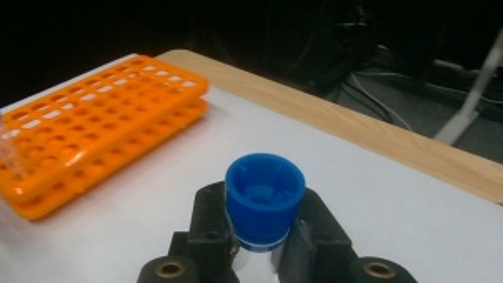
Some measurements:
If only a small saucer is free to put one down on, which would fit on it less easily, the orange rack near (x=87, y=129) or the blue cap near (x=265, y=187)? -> The orange rack
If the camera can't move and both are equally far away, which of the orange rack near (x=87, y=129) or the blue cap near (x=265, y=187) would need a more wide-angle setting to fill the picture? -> The orange rack
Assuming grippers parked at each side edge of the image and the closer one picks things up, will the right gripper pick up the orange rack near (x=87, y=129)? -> No
